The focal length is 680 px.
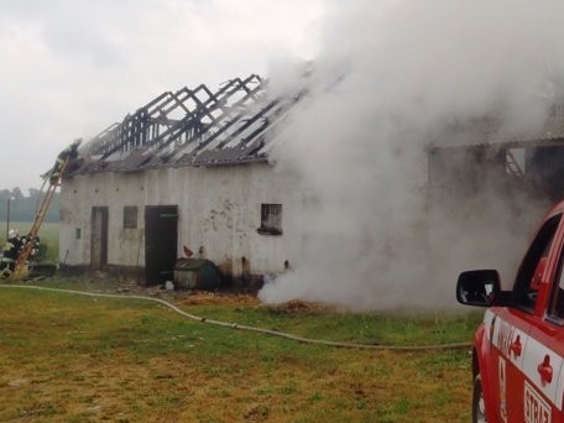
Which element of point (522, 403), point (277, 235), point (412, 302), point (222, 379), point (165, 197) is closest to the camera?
point (522, 403)

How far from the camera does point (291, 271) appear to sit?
617 inches

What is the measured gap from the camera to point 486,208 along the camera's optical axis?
14.4 m

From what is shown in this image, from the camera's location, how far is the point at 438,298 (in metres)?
13.8

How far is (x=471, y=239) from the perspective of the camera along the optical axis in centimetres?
1427

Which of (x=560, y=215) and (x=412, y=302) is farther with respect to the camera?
(x=412, y=302)

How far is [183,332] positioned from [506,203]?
7415 mm

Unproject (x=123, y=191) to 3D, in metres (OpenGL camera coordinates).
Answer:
(-4.91, 0.64, -21.85)

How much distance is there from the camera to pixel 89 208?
23.4 meters

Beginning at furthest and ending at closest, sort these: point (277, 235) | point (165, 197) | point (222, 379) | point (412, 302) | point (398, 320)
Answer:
1. point (165, 197)
2. point (277, 235)
3. point (412, 302)
4. point (398, 320)
5. point (222, 379)

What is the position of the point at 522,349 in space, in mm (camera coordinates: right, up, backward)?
(1084, -623, -3013)

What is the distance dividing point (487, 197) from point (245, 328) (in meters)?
6.22

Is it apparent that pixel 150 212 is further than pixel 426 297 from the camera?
Yes

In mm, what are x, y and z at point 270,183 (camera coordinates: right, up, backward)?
(-271, 676, -16667)

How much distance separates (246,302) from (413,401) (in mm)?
8816

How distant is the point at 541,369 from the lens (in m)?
2.60

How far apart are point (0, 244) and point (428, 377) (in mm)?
30451

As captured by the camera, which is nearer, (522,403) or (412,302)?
(522,403)

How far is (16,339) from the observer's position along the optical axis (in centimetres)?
1110

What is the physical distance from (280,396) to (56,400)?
7.38 feet

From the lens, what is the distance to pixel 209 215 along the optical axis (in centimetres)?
1852

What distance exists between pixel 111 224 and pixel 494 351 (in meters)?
19.5

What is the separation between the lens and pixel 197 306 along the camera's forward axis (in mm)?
15055
